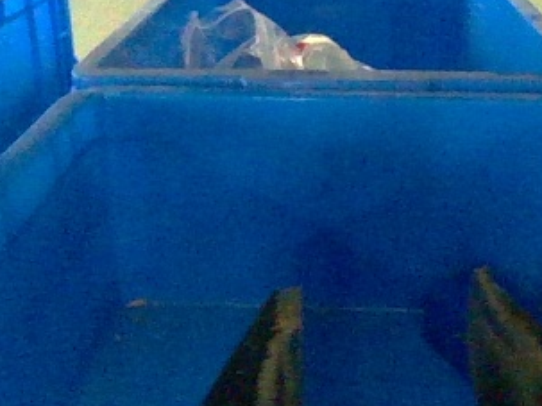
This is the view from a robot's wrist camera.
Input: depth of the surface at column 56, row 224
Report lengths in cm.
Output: Depth: 40.5 cm.
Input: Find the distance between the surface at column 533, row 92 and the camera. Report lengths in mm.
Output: Approximately 439 mm.
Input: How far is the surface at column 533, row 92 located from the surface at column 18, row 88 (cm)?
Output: Approximately 55.1 cm.
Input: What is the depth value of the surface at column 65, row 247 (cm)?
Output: 41.7 cm, roughly.
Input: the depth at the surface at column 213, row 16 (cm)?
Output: The surface at column 213, row 16 sits about 72.1 cm away.
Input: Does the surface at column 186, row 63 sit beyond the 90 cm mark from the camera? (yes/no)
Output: No.
